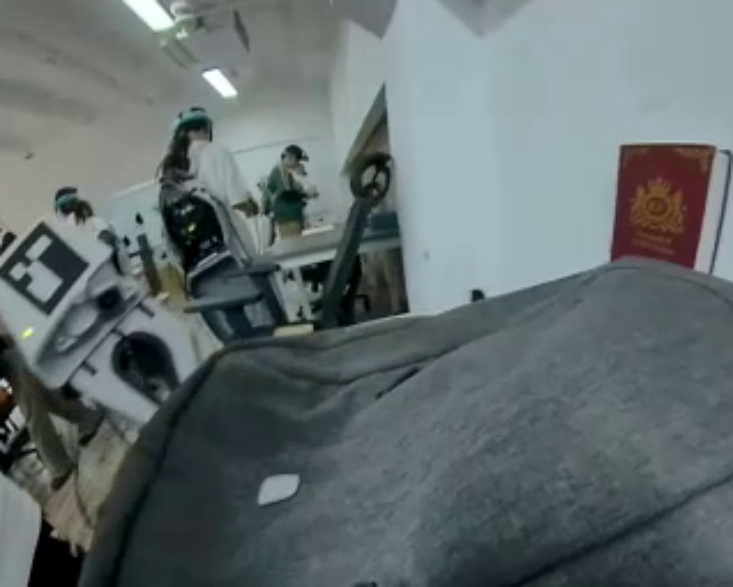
### Depth estimate for pixel (609,132), please. Use cm. Number only.
47.2

### Please report the distance between the lens and pixel (372,159). Use cm. Number only.
132.2

### Need to know if pixel (496,256) is further from the camera than pixel (360,136).
nope

